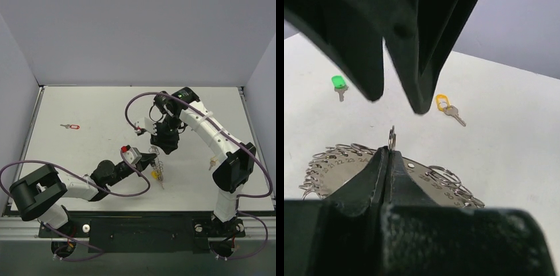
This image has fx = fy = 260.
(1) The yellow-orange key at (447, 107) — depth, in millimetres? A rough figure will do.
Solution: 467
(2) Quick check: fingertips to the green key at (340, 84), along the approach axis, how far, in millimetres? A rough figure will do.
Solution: 303
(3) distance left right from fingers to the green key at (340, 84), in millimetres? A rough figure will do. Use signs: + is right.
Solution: -114
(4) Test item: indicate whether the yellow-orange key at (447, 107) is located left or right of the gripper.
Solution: right
